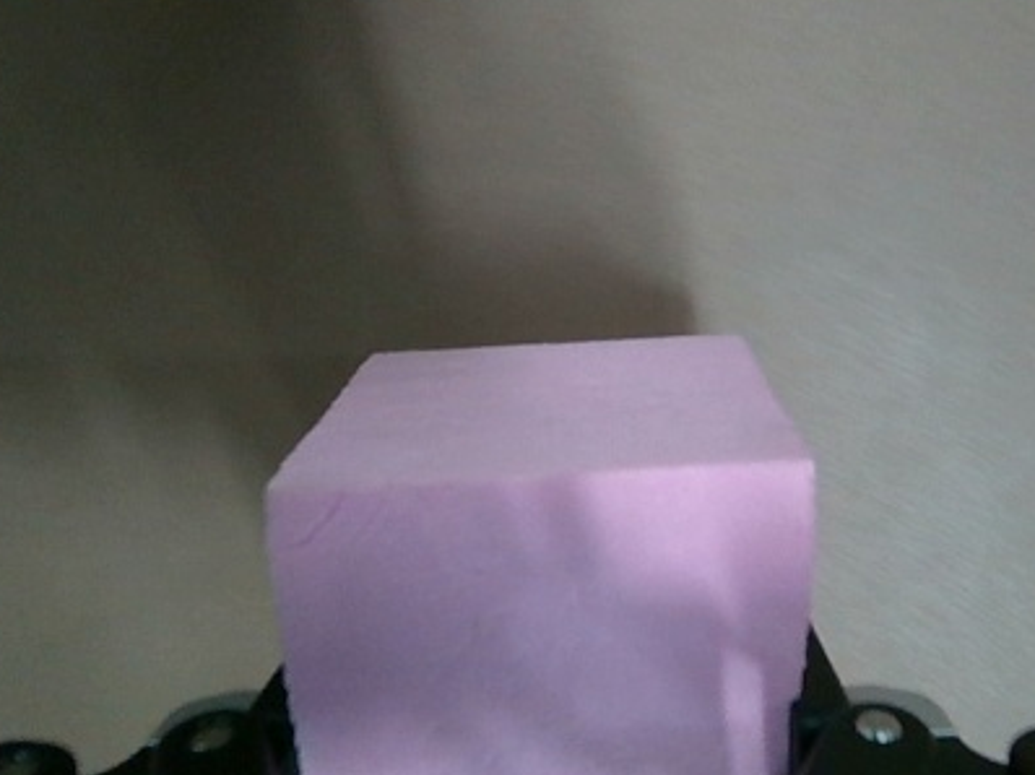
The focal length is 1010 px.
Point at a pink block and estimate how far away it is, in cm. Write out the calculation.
Position in the image: (542, 550)
Edge pixels: (279, 607), (807, 607)
Apparent size = 807 - 279 = 528 px
True size ≈ 5.8 cm
Depth = focal length * true size / apparent size = 1010 * 5.8 / 528 = 11.1 cm
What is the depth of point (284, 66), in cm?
17.5
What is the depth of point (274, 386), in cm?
18.2
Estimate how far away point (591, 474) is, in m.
0.108
